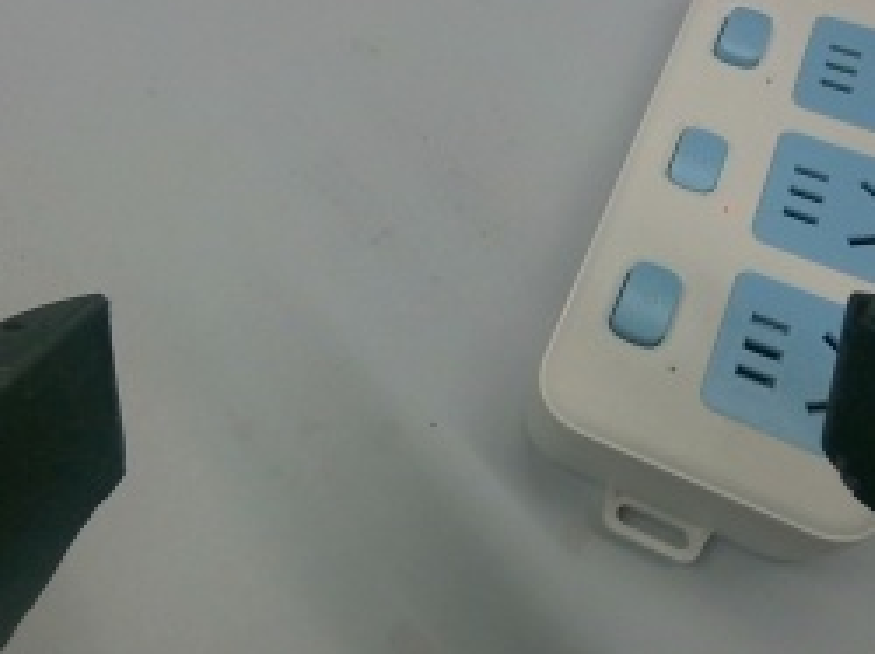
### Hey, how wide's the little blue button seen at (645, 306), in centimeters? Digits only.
1.1

